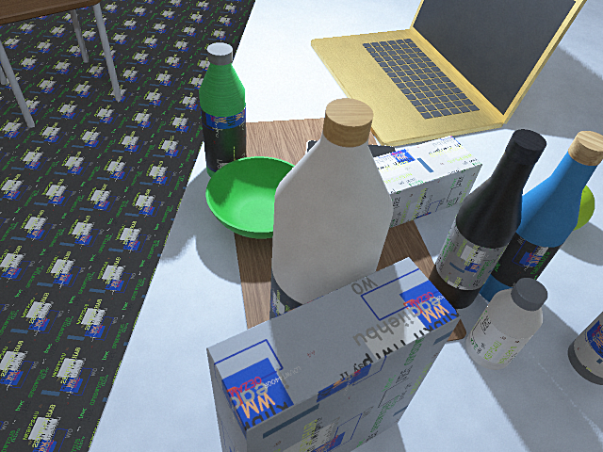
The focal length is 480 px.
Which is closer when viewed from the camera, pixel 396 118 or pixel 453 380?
pixel 453 380

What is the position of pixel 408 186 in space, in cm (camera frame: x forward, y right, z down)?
(61.3, 13.5, -5.0)

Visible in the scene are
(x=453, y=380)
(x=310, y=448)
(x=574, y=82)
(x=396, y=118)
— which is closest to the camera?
(x=310, y=448)

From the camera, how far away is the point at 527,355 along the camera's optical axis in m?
0.55

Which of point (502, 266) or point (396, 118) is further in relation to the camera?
point (396, 118)

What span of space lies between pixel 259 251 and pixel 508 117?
50.8 centimetres

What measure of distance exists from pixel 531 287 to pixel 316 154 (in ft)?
0.92

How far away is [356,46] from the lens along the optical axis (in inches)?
38.48

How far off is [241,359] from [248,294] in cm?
27.2

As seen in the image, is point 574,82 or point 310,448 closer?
point 310,448

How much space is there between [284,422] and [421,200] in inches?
16.50

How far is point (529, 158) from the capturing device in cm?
42.6

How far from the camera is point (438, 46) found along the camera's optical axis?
0.97 meters

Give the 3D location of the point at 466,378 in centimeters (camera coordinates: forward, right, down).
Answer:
(52.4, 17.9, 16.5)

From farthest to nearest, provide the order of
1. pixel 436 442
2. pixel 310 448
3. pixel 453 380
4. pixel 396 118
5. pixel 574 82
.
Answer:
1. pixel 574 82
2. pixel 396 118
3. pixel 453 380
4. pixel 436 442
5. pixel 310 448

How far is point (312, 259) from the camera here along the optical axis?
0.34 m

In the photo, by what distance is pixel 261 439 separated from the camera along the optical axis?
29.7 centimetres

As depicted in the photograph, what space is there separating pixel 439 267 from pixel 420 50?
59.3 centimetres

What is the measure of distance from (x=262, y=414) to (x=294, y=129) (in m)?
0.58

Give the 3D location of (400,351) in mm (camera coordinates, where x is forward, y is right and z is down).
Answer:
(320, 66, 83)

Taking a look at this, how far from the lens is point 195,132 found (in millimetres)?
2075

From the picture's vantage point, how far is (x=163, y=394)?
48.9 cm

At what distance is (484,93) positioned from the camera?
868 mm
